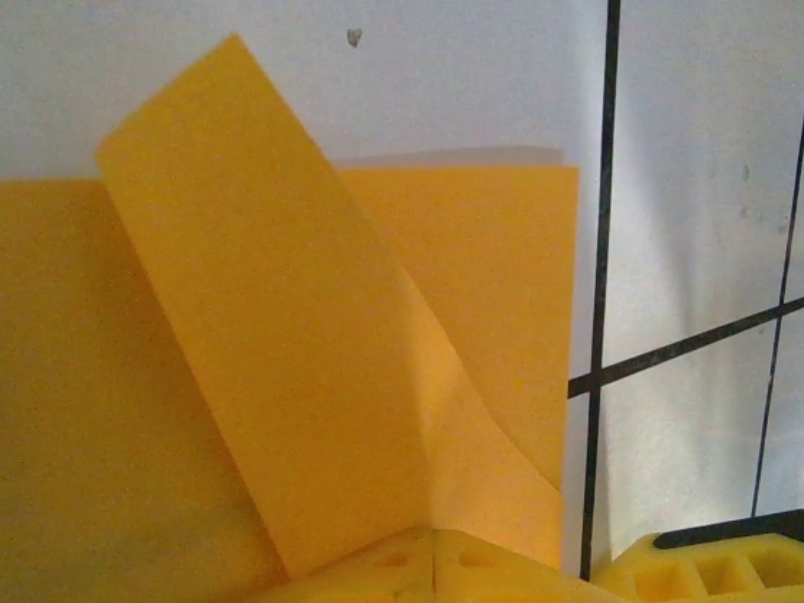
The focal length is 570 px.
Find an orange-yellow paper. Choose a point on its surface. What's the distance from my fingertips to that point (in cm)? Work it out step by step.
Where the fingertips would meet: pixel (426, 558), depth ≈ 9.4 cm
Orange-yellow paper: pixel (360, 433), depth ≈ 7.6 cm
Ahead = object depth - fingertip depth = 7.6 - 9.4 = -1.8 cm
Right of the fingertips ≈ -0.9 cm
Down from the fingertips ≈ -2.3 cm
Straight-line distance = sqrt(ahead^2 + right^2 + down^2) = sqrt((-1.8)^2 + (-0.9)^2 + (-2.3)^2) = 3.1 cm
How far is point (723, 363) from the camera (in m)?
0.157
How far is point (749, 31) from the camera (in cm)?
13.2
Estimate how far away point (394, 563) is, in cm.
8.0
